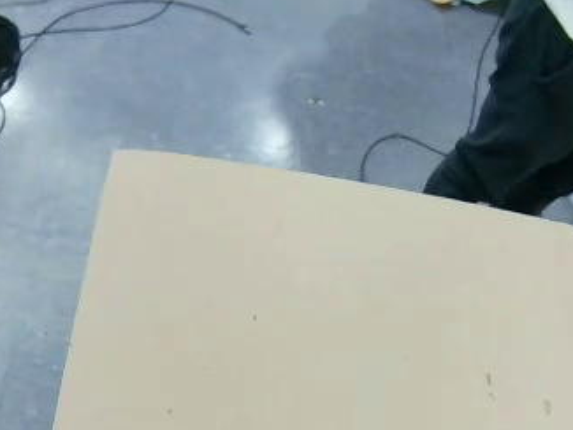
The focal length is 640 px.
- Where along the depth axis is point (296, 337), counting from the camera?
- 0.46 meters.
- does point (248, 265) sit further than 0.2 meters away from the lens
Reply YES or NO.
- YES.
- Which one is more distant from the lens: point (46, 316) or point (259, 148)?
- Point (259, 148).
- Which of point (289, 113) or point (21, 176) is the shorter distance from the camera?
- Point (21, 176).
- Guess how far point (78, 276) is from the lens.
- 1.40 meters.
- Give the 3D distance separating point (259, 148) and point (21, 176).
- 0.64 meters.
- Report the point-to-point distance between point (296, 337) and point (248, 265).
- 0.07 meters.
